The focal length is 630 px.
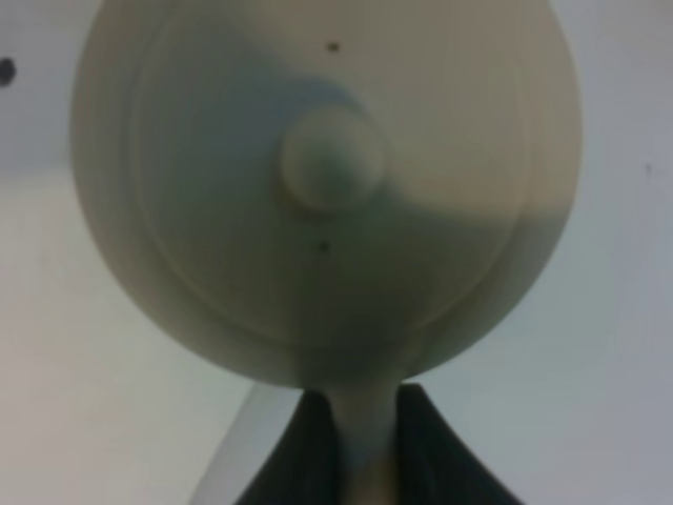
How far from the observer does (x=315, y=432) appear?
3.80 inches

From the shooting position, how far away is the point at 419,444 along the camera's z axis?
0.09 meters

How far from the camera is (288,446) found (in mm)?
94

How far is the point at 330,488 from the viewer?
9.4cm

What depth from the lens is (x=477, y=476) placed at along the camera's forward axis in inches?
3.31

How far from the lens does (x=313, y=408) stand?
0.10 metres

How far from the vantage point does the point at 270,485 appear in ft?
0.28

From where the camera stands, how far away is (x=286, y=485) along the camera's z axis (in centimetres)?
8.4
